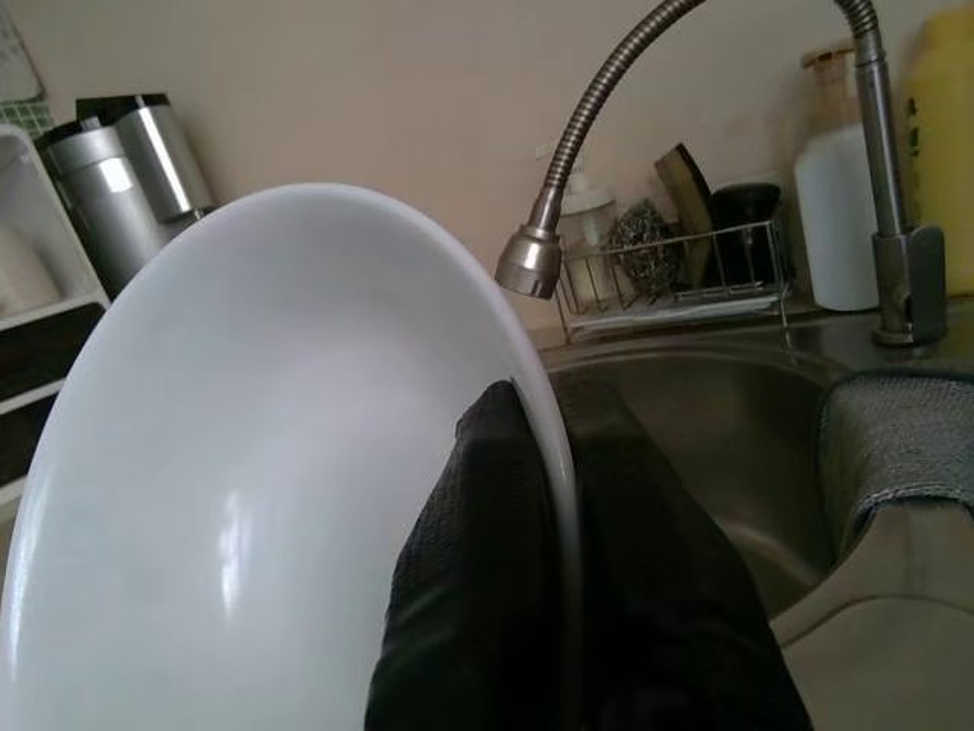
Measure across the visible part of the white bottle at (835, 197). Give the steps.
Real size ≈ 18.5 cm
Opposite edges: (816, 54), (850, 310)
Apparent size = √((850 − 816)² + (310 − 54)²) = 258 px
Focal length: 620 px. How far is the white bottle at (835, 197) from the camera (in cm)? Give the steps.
Depth = focal length × real size ÷ apparent size = 620 × 18.5 ÷ 258 = 44.5 cm
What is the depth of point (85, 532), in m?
0.137
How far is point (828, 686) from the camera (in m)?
0.192
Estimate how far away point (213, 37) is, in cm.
80.4
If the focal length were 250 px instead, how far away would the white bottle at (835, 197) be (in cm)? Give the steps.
Depth = focal length × real size ÷ apparent size = 250 × 18.5 ÷ 258 = 17.9 cm
